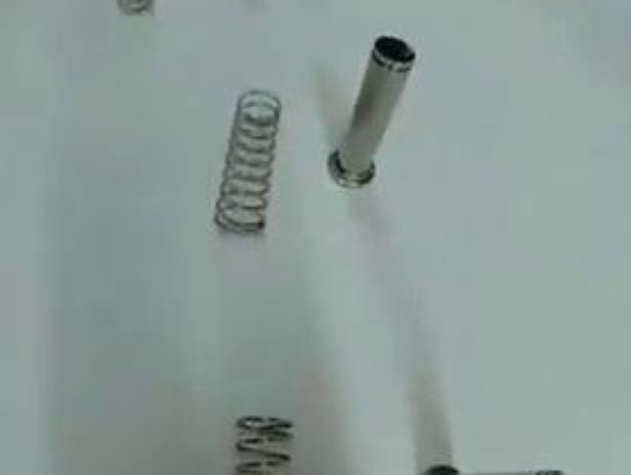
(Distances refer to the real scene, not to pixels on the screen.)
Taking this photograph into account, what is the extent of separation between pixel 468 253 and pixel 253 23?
0.134 meters

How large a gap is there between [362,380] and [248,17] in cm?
16.5

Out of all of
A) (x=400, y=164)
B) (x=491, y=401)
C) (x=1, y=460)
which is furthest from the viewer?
(x=400, y=164)

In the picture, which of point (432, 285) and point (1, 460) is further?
point (432, 285)

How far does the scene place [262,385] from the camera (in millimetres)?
131

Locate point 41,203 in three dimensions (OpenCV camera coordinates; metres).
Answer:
(-0.092, -0.015, 0.146)

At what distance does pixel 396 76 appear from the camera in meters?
0.125

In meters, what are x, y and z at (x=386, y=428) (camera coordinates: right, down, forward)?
(0.022, 0.054, 0.131)

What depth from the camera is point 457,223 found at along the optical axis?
0.169 metres

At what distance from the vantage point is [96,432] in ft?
0.380

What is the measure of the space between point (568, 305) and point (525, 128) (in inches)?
3.26

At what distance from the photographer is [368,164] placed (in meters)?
0.163

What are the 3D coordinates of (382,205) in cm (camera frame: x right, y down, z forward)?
(2.3, -1.1, 16.6)

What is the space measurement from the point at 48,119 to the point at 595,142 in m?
0.246

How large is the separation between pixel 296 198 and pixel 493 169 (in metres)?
0.083

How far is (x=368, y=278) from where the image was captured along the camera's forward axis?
0.500 ft

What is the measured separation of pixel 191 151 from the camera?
16.5 centimetres

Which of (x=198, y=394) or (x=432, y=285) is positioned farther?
(x=432, y=285)

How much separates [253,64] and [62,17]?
10.1 centimetres

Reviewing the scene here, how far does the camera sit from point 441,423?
13.4 cm

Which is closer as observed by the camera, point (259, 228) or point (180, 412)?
point (180, 412)

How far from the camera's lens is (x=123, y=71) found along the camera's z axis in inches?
7.07

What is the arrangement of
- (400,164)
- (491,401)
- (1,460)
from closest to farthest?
(1,460), (491,401), (400,164)
